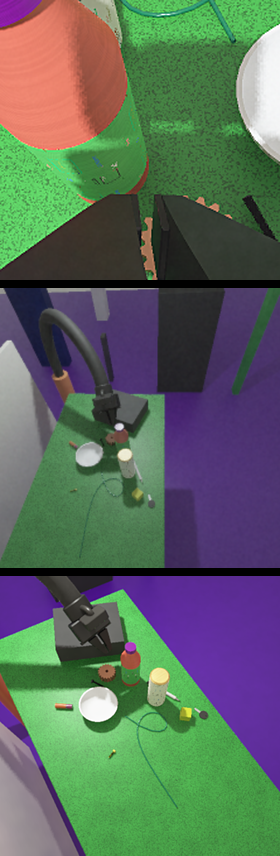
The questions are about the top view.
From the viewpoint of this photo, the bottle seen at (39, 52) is 9.7 centimeters away.
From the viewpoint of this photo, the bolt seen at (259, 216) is 19.6 centimeters away.
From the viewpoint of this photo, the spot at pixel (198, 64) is 25.2 centimeters away.
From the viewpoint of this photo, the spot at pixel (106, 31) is 12.1 centimeters away.
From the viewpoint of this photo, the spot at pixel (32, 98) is 10.6 centimeters away.
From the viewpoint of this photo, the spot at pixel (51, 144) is 12.4 centimeters away.
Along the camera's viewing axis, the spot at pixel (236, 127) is 22.8 centimeters out.
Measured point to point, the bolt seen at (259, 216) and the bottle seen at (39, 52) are 15.4 centimeters apart.
